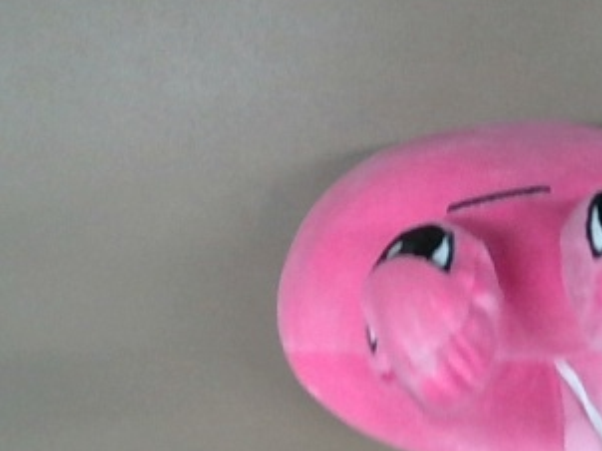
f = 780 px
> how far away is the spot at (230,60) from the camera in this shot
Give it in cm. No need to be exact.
39cm
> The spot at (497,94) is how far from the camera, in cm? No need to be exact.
37cm
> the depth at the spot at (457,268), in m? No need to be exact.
0.21m
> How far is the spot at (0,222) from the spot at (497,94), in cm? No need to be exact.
27cm
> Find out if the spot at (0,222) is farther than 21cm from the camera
yes
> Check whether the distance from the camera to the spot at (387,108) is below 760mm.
yes
